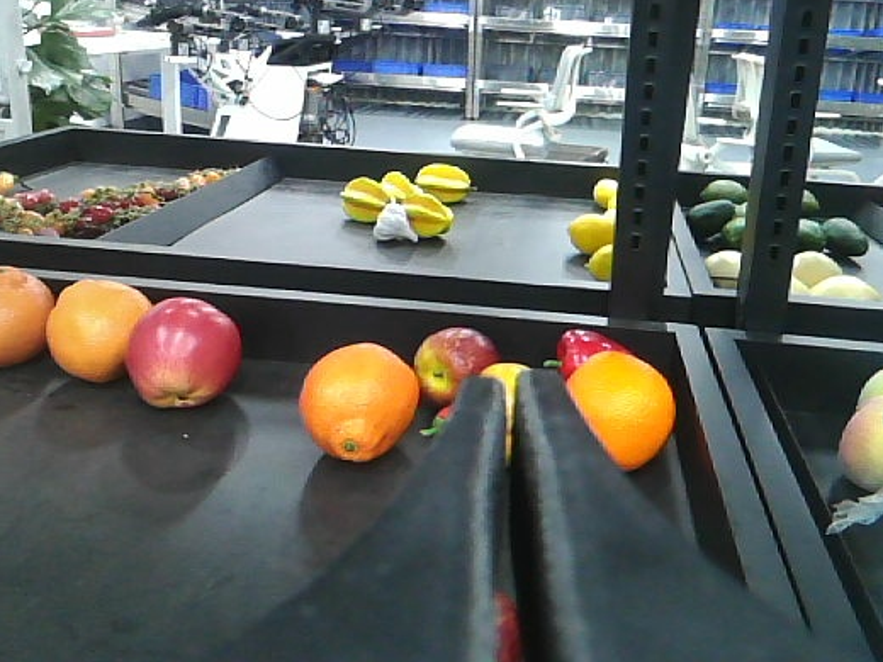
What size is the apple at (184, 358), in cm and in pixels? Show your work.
True size: about 9.4 cm
Edges: (184, 297), (184, 406)
Size in pixels = 406 - 297 = 109 px
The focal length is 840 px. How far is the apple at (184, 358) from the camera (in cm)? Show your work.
Distance = focal length * true size / size in pixels = 840 * 9.4 / 109 = 72.4 cm
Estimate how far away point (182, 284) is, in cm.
87.5
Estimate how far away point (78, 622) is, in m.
0.499
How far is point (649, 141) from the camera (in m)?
0.803
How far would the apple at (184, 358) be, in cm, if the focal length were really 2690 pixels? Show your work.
Distance = focal length * true size / size in pixels = 2690 * 9.4 / 109 = 232.0 cm
